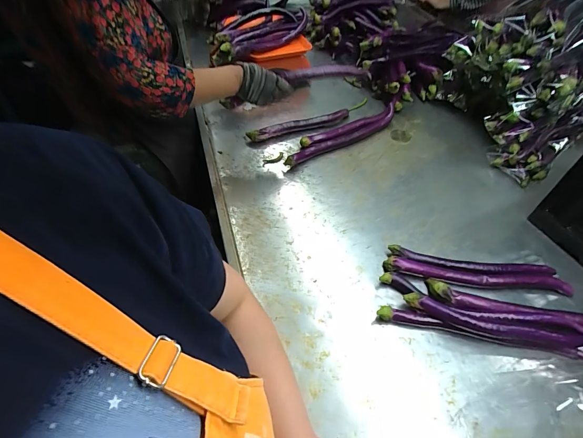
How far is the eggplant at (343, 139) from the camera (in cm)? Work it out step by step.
Endpoints: (289, 167), (394, 111)
Physical size ≈ 32.5 cm
Apparent size = √((394 − 289)² + (167 − 111)²) = 119 px
Focal length ≈ 320 px
Depth = focal length × physical size ÷ apparent size = 320 × 32.5 ÷ 119 = 87.4 cm
